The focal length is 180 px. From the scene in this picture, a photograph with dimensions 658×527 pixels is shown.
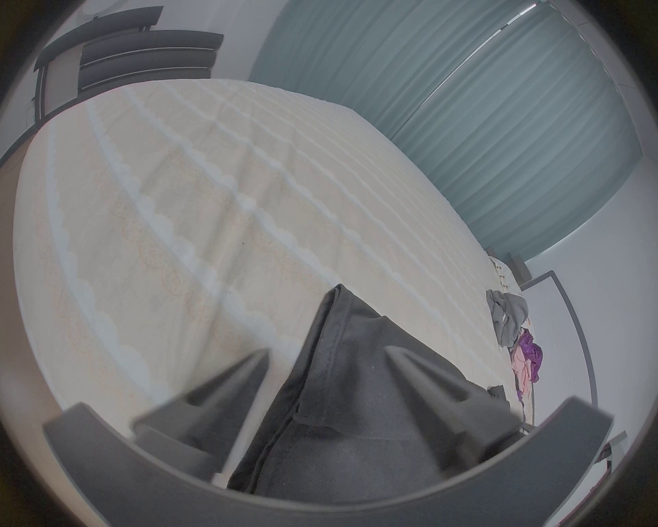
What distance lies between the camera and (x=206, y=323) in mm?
98

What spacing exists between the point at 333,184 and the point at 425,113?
1407mm

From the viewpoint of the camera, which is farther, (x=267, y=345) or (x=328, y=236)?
(x=328, y=236)

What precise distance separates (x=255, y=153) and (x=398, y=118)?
1.445m

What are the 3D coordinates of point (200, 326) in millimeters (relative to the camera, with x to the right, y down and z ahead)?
(-81, 40, 95)

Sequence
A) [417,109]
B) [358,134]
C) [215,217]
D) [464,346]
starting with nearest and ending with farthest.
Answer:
[215,217] → [464,346] → [358,134] → [417,109]

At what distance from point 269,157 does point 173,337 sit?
0.751 feet

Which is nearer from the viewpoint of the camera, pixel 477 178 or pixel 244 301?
pixel 244 301

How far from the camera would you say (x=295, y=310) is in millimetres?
137

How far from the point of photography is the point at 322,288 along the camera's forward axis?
0.528 ft

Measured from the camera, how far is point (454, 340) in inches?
9.63

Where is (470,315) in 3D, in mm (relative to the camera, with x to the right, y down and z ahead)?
(326, 119, 330)

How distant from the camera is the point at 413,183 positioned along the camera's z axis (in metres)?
0.587

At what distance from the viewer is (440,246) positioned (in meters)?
0.407

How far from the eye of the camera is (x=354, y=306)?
16.6 cm

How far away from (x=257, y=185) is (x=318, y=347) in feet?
0.566

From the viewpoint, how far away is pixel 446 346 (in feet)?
0.741

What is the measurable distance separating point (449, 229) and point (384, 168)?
0.341 m

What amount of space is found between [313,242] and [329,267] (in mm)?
31

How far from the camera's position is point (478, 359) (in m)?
0.271

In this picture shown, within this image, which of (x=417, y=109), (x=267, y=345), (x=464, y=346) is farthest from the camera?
(x=417, y=109)

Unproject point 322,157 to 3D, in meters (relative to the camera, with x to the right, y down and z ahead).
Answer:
(-0.009, -0.190, 0.289)

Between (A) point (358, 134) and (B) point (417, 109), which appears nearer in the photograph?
(A) point (358, 134)
